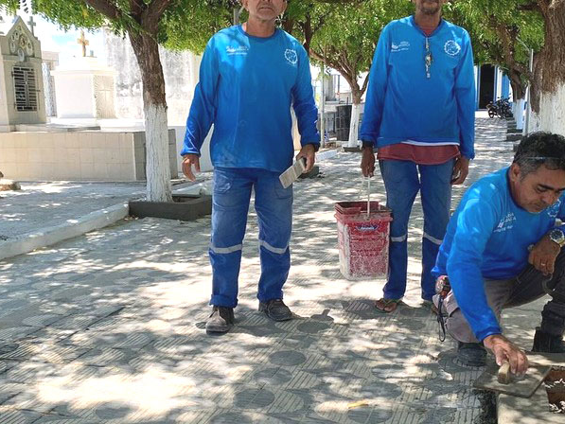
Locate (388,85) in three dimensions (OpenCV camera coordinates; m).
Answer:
(0.65, -0.77, 4.21)

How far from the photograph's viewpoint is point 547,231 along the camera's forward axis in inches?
128

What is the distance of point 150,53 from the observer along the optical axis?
327 inches

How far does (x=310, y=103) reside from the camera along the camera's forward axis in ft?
14.4

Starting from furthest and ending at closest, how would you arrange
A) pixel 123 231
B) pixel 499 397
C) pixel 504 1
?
1. pixel 504 1
2. pixel 123 231
3. pixel 499 397

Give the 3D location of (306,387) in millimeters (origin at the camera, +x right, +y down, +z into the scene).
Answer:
(115, 853, 3347)

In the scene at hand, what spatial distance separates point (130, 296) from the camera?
4.95 metres

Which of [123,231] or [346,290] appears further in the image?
[123,231]

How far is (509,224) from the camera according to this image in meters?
3.13

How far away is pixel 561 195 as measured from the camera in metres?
3.26

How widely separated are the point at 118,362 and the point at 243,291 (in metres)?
1.53

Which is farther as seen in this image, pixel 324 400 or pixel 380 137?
pixel 380 137

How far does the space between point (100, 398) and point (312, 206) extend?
626cm

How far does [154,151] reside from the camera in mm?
8537

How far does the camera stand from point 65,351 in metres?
3.86

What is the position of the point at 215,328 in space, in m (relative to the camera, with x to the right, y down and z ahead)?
(-0.40, 0.70, 4.11)

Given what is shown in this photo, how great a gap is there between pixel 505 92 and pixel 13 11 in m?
47.5

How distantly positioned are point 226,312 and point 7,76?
11.1 metres

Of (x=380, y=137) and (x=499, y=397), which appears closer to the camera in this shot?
(x=499, y=397)

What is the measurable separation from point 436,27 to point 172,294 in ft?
8.43

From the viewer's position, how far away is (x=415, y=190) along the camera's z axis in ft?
14.1

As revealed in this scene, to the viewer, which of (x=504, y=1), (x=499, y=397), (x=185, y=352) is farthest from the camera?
(x=504, y=1)

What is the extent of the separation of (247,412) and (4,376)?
134 cm
